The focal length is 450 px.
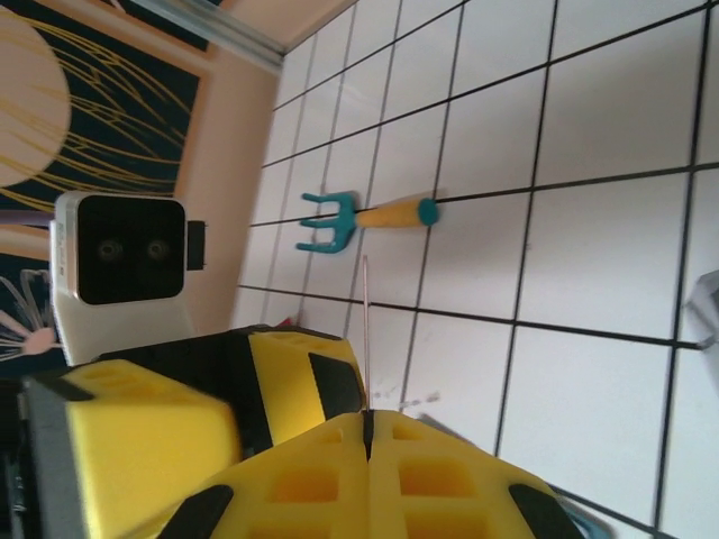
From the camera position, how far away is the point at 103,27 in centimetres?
66.3

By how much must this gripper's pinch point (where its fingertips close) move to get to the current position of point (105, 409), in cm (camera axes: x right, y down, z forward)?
(-6.1, -0.3, 1.0)

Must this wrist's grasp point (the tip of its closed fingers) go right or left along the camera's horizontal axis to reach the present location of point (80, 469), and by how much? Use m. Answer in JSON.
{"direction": "left", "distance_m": 0.067}

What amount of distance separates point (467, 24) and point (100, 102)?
1.810 feet

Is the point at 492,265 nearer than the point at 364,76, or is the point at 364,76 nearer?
the point at 492,265

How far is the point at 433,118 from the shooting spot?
1.408 ft

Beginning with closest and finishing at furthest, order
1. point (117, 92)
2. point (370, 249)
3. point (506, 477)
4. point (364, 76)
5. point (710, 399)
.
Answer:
point (506, 477)
point (710, 399)
point (370, 249)
point (364, 76)
point (117, 92)

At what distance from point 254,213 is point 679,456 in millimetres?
634

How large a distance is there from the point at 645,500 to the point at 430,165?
302 mm

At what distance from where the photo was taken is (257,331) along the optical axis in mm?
184

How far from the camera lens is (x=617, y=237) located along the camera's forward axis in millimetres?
275

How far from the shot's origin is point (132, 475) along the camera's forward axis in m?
0.102

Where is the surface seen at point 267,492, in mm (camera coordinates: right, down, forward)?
(-13, 32, 64)

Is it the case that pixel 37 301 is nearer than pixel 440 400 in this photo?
No

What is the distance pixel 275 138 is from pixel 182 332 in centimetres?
58.4

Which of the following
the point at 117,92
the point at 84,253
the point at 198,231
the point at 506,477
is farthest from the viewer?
the point at 117,92

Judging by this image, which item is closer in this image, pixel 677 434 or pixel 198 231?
pixel 198 231

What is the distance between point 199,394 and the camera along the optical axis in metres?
0.113

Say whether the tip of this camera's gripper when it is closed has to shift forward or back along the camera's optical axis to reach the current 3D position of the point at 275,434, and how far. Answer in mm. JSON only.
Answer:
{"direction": "forward", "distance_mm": 77}

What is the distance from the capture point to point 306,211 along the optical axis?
0.592 metres

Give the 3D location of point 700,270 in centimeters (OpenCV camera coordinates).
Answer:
(18.5, -0.2, 23.8)

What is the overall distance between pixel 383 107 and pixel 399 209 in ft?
0.516

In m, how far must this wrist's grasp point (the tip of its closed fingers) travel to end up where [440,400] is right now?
0.281

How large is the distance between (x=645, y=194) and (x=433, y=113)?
0.724ft

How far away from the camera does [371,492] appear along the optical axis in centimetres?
6.1

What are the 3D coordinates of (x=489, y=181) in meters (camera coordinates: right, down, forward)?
(0.106, -0.076, 0.362)

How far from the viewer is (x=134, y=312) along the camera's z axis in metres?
0.180
